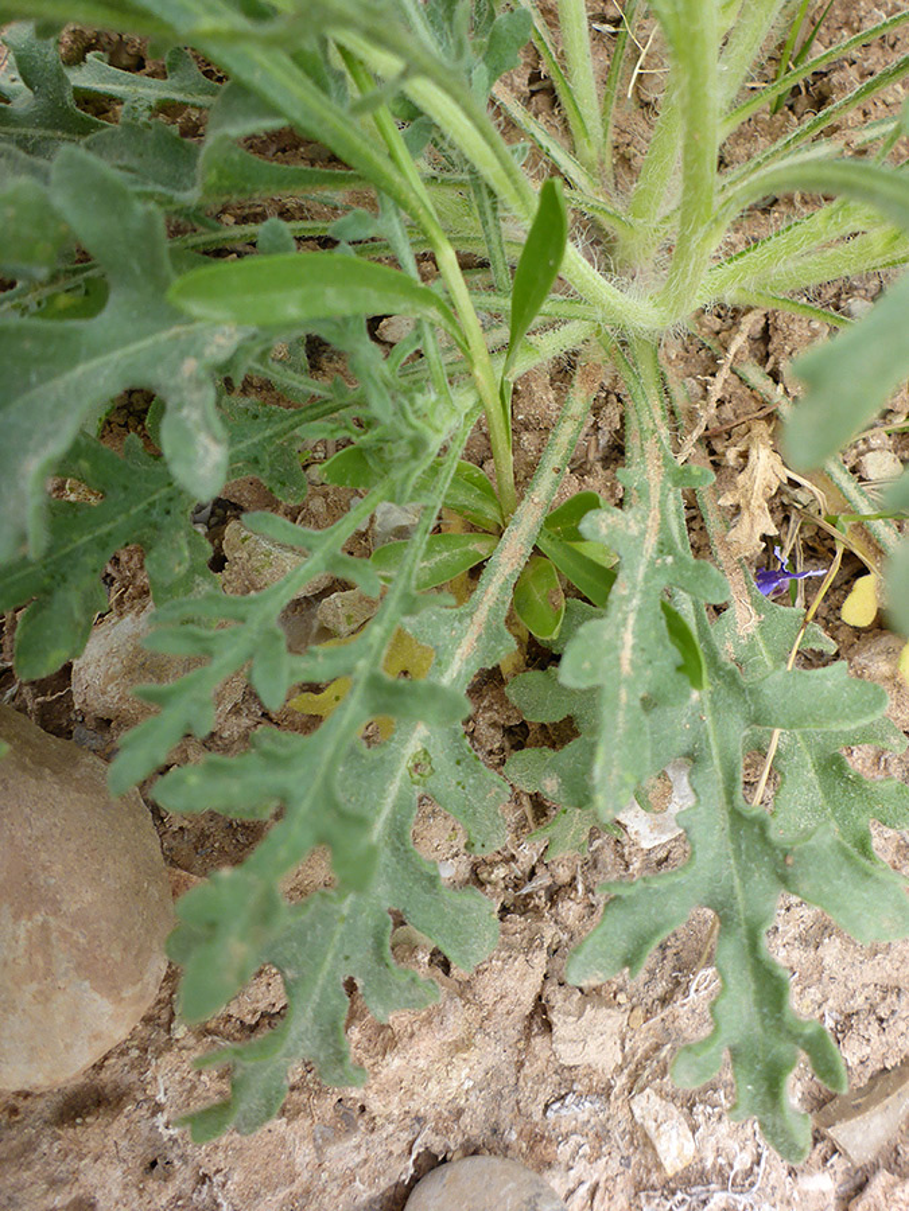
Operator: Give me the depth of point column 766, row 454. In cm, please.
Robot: Maybe 24.9 cm.
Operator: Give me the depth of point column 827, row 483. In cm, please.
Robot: Maybe 25.5 cm.
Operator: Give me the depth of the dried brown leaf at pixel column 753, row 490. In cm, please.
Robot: Maybe 24.5 cm.
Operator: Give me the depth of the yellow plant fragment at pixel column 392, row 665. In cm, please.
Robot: Maybe 23.3 cm.
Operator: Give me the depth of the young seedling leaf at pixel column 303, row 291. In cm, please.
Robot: Maybe 16.1 cm.
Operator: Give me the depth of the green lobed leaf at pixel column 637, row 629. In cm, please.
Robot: Maybe 19.3 cm.
